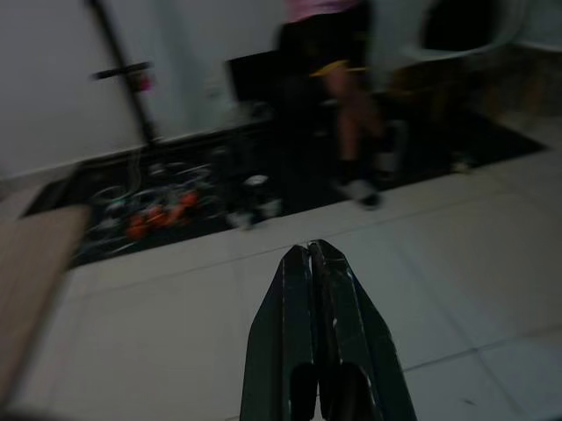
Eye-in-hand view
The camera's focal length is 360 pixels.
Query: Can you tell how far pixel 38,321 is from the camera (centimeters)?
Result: Close to 23.0 cm.
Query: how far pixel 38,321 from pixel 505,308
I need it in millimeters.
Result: That's roughly 1061 mm.
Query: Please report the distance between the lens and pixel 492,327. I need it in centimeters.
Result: About 92.6 cm.
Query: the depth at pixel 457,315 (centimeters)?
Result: Roughly 96.4 cm from the viewpoint.
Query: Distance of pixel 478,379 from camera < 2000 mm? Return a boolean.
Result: true
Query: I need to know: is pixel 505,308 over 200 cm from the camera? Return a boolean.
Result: false
